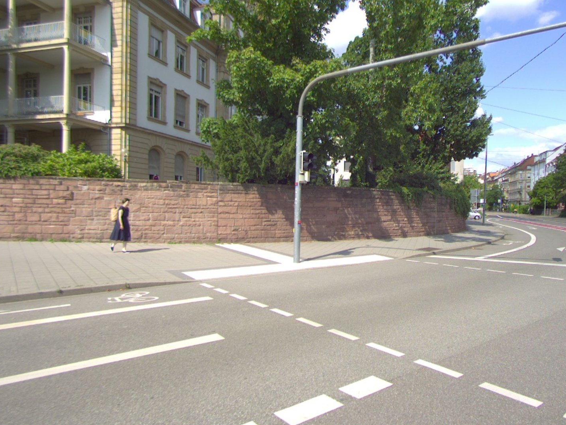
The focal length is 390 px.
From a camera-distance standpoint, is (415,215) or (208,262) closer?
(208,262)

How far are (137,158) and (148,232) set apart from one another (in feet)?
46.8

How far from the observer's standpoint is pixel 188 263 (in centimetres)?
1085

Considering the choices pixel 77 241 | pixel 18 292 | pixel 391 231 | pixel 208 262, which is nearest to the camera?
pixel 18 292

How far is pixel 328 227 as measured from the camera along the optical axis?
57.1 feet

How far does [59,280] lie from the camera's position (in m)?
8.23

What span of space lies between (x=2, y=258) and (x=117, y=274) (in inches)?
155

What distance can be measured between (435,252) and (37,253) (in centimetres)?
1294

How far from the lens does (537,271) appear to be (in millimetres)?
9840

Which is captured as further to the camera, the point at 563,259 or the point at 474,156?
the point at 474,156

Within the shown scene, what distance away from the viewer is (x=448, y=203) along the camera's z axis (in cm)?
2337

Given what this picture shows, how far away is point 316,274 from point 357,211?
890cm

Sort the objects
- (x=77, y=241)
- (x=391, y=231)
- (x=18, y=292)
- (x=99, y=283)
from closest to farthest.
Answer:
(x=18, y=292) → (x=99, y=283) → (x=77, y=241) → (x=391, y=231)

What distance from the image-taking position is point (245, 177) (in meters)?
15.7

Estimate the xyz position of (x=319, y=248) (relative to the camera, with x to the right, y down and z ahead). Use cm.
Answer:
(140, 129, 1489)

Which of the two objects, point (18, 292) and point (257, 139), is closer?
point (18, 292)

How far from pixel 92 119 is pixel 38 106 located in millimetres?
6271

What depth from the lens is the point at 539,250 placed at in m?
15.1

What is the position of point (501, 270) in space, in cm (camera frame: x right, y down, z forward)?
(588, 149, 1019)

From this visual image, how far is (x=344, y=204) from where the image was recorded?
17695 millimetres

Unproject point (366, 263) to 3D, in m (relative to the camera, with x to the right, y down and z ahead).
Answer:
(2.55, 1.48, 11.83)

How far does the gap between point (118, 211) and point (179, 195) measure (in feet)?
10.7

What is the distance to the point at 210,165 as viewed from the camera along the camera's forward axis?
15.7 m
